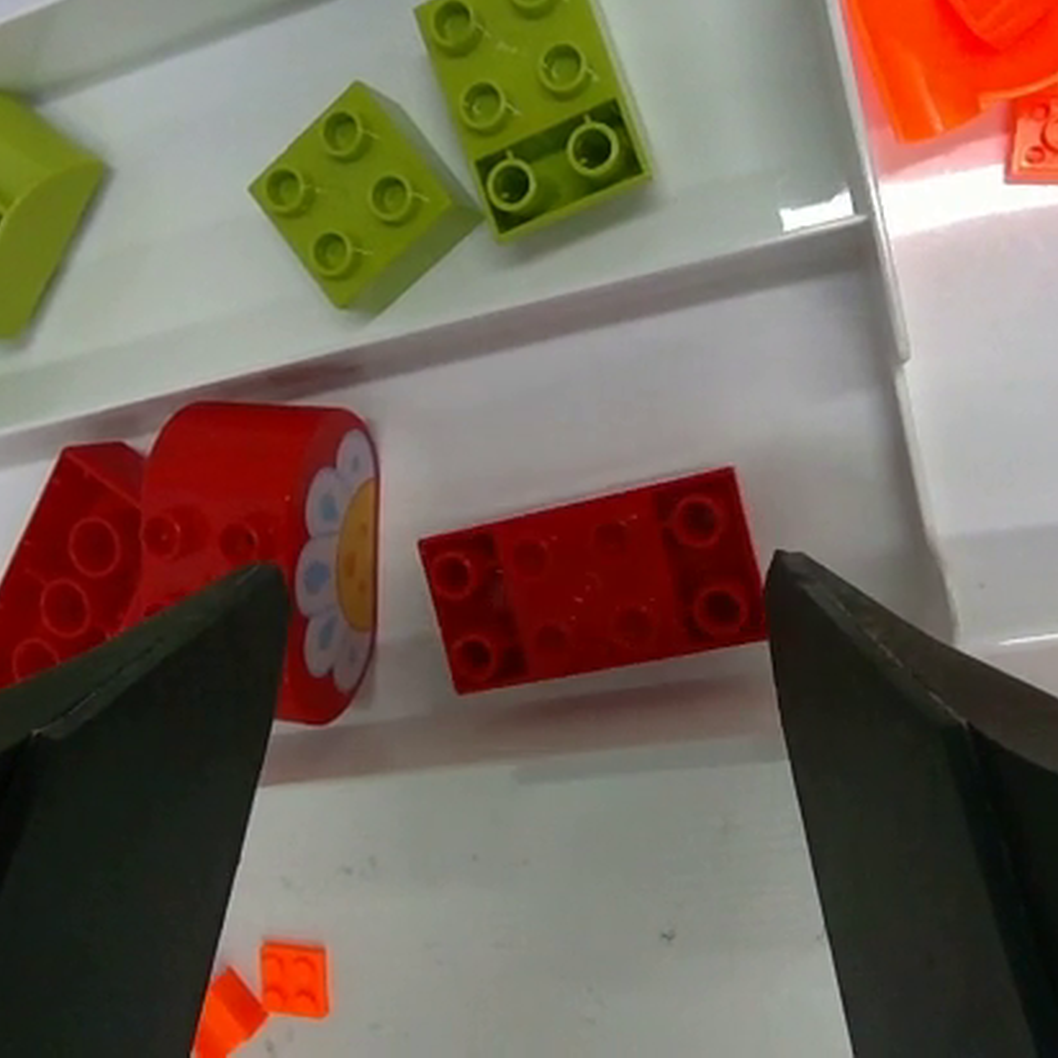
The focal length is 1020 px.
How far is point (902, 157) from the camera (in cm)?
18.9
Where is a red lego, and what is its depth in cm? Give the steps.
Location: (638, 576)
Edge pixels: (439, 620), (750, 552)
Span in the image = √((750 - 439)² + (620 - 552)²) = 318 px
Real span ≈ 6.1 cm
Distance from the camera = focal length × real span / span in the image = 1020 × 6.1 / 318 = 19.6 cm
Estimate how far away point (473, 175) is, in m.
0.188
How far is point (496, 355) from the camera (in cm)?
21.0
